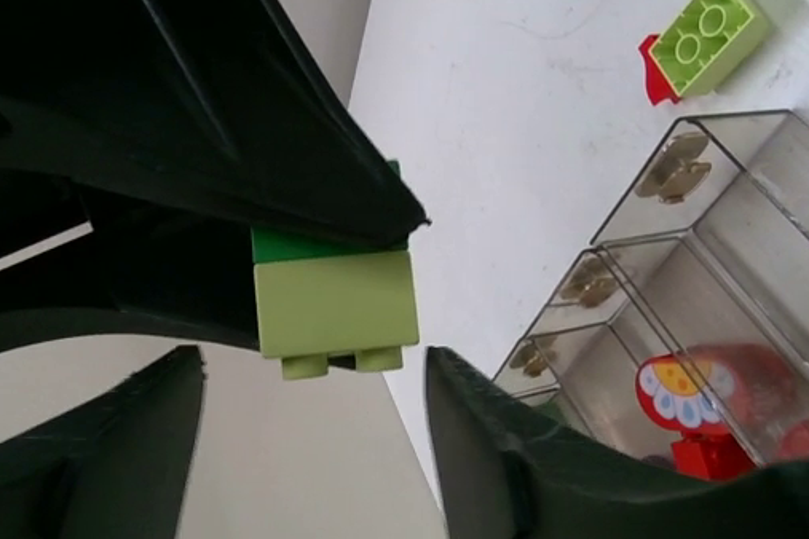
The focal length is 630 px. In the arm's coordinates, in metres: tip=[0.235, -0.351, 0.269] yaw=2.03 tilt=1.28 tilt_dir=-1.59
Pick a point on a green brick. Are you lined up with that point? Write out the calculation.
Green brick: at (720, 27)
Going straight down, the gripper lands: right of the image
Gap right in the image ≈ -0.110 m
Gap up in the image ≈ 0.068 m
Image right, in the arm's axes = (cos(yaw), sin(yaw)) = (cos(2.03), sin(2.03)) = (-0.443, 0.896)
Image up, in the arm's axes = (-sin(yaw), cos(yaw)) = (-0.896, -0.443)
Move = gap right × image right + gap up × image up = -0.110 × (-0.443, 0.896) + 0.068 × (-0.896, -0.443) = (-0.012, -0.129) m
Target = tip + move = (0.235, -0.351) + (-0.012, -0.129) = (0.223, -0.480) m
Distance to move = √((-0.012)² + (-0.129)²) = 0.130 m
Lined up (within 0.02 m)? 0.130 ≥ 0.02, so no
